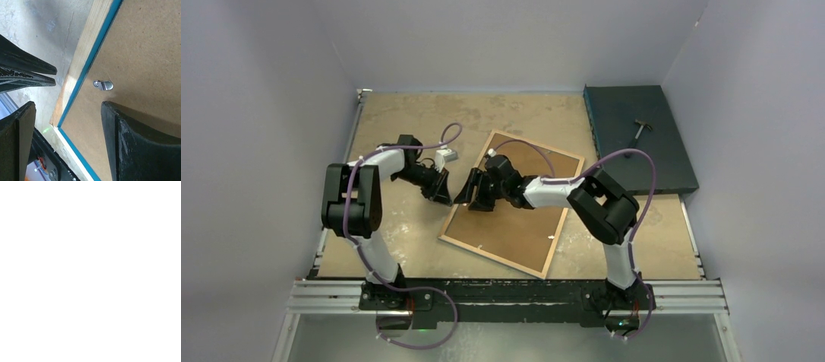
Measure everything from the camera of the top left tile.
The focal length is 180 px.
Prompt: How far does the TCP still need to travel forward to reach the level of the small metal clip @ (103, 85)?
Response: 1.0 cm.

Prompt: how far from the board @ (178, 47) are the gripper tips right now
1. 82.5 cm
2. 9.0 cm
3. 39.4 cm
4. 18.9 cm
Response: 2

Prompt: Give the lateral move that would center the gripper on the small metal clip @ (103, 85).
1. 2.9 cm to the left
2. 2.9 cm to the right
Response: 2

